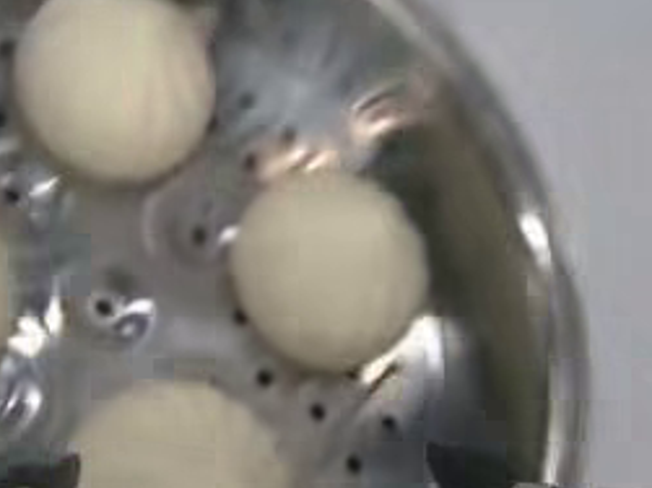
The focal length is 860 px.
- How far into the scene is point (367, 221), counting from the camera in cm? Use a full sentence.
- Along the camera's viewing axis, point (367, 221) is 30.9 cm out.
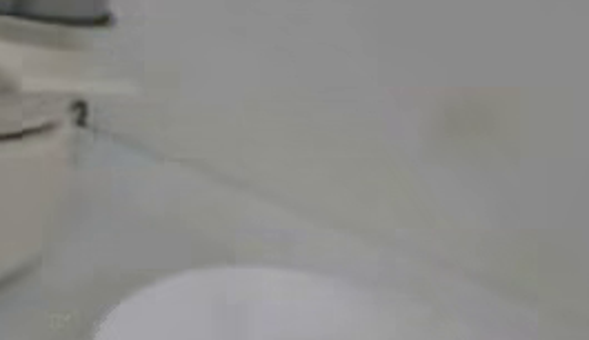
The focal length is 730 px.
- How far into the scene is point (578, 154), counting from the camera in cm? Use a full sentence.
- Along the camera's viewing axis, point (578, 154) is 67.4 cm out.
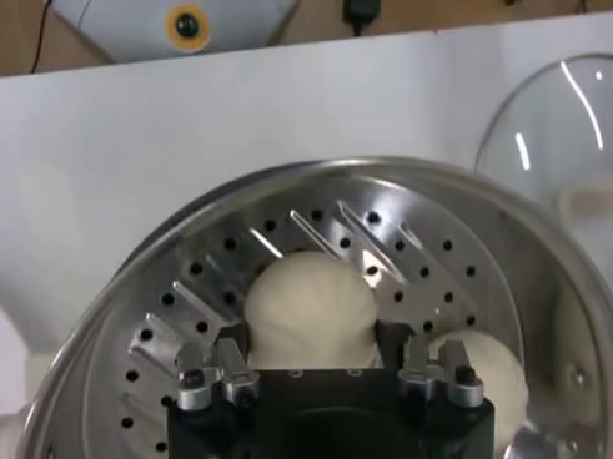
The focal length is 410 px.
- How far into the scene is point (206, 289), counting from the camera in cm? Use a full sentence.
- Along the camera's viewing axis, point (206, 289) is 22.8 cm out.
